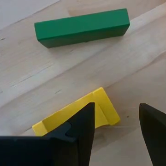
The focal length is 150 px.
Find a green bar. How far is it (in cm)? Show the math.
Pixel: (82, 27)
Edges: (36, 36), (129, 21)
Apparent size = √((129 − 36)² + (36 − 21)²) = 94 px
True size ≈ 7.5 cm
Distance from the camera = focal length × true size / apparent size = 150 × 7.5 / 94 = 12.0 cm
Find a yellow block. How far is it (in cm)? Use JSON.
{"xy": [65, 113], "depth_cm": 12.2}
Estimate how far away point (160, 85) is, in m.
0.144
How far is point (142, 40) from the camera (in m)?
0.144
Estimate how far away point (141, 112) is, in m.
0.099
